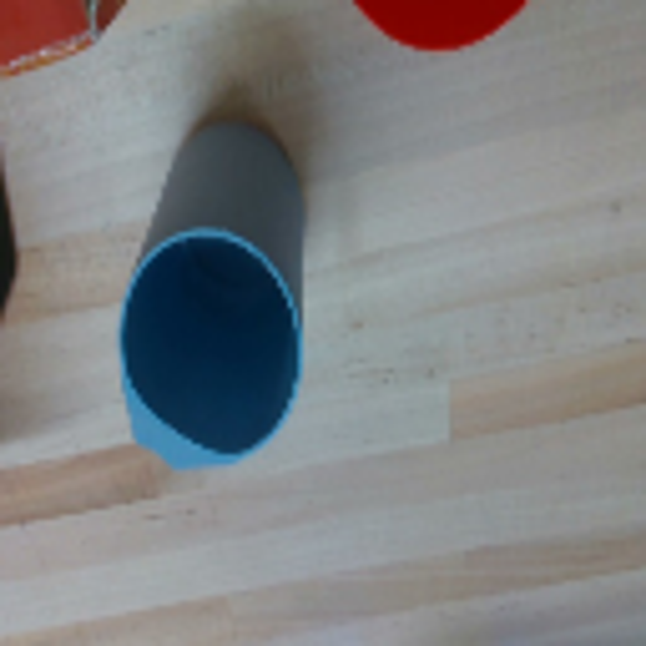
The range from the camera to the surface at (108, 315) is 34.6 cm.
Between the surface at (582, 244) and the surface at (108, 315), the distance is 25.9 cm.
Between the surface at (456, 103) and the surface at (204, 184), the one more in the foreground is the surface at (204, 184).
